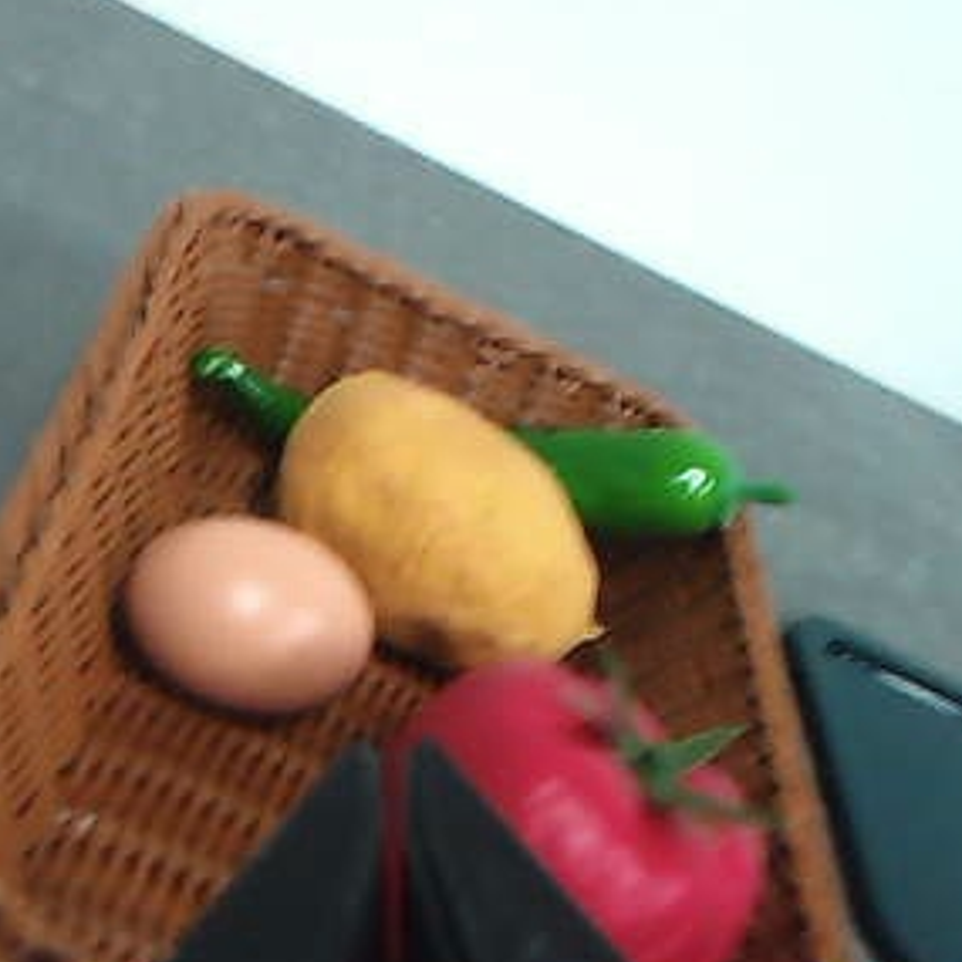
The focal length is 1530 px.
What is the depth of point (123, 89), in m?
0.65
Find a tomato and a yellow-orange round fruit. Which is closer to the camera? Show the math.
Tomato: pixel (622, 855), depth ~ 28.5 cm
Yellow-orange round fruit: pixel (433, 514), depth ~ 37.9 cm
Comparison: 28.5 < 37.9
Closer to the camera: tomato
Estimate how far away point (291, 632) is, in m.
0.34
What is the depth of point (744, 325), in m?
0.80
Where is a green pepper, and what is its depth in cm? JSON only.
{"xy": [639, 481], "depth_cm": 43.9}
